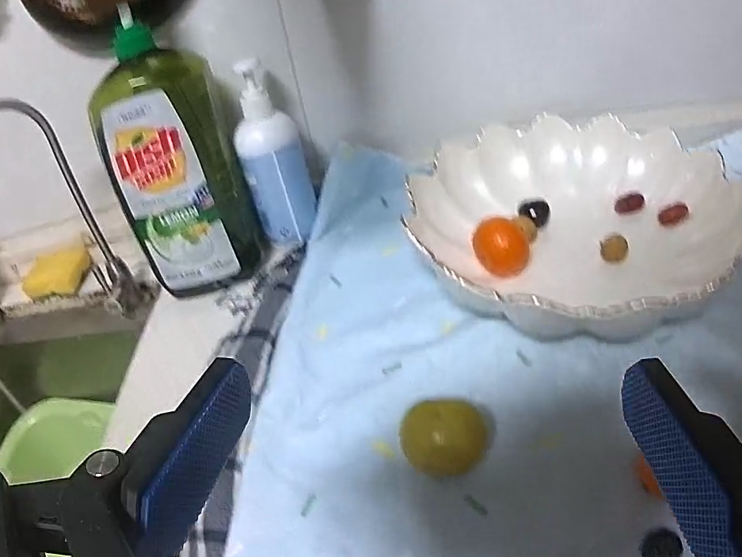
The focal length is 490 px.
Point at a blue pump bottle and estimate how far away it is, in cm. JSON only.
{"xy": [276, 163], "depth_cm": 40.4}
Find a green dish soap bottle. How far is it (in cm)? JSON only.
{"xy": [169, 172], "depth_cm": 34.8}
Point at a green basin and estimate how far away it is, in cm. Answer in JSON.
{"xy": [53, 440], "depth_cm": 44.1}
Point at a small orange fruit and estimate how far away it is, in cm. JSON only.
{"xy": [501, 245], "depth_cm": 35.9}
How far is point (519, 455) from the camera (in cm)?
25.6
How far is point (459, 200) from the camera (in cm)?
43.9
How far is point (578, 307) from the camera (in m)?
0.341
